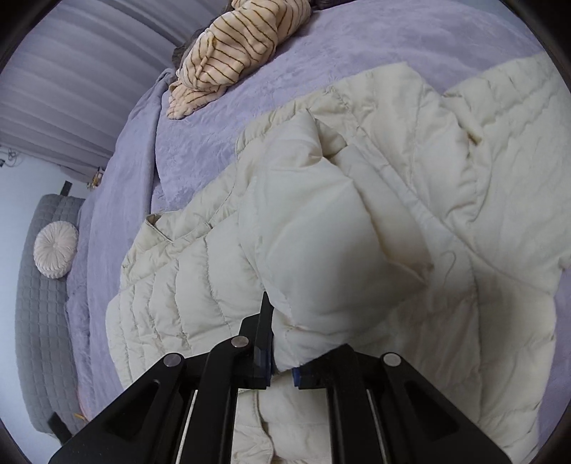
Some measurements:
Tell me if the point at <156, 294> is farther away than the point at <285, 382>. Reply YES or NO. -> YES.
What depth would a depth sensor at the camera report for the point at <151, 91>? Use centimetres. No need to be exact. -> 81 cm, roughly.
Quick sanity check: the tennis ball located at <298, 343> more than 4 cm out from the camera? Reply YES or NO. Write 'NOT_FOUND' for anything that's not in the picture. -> NOT_FOUND
